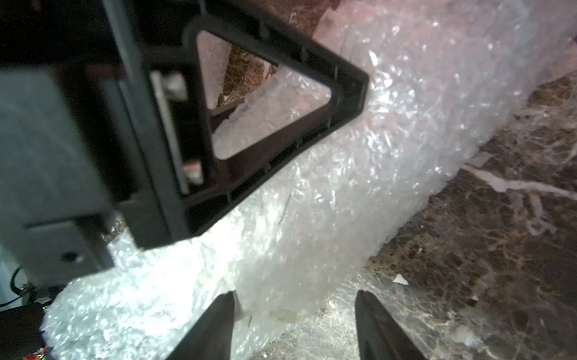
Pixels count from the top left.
What is the true 3D distance from the spot at pixel <476, 303> to the spot at pixel <502, 129> (metres)?
=> 0.096 meters
How far away does the spot at pixel <172, 323> sit from the point where this was shot (metres)?
=> 0.101 meters
Not the pixel distance, the real one: how far is the spot at pixel <355, 57> from the spot at pixel <349, 124> (metres)?
=> 0.023 meters
What is the true 3D distance from the spot at pixel <305, 194> to the spot at pixel <379, 21> (metres)?
=> 0.067 meters
What's the distance to the spot at pixel <379, 21> from the camera position (metres)?
=> 0.081 meters
